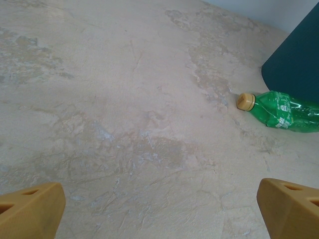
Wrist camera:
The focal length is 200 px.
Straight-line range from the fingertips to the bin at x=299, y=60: 16.3 in.
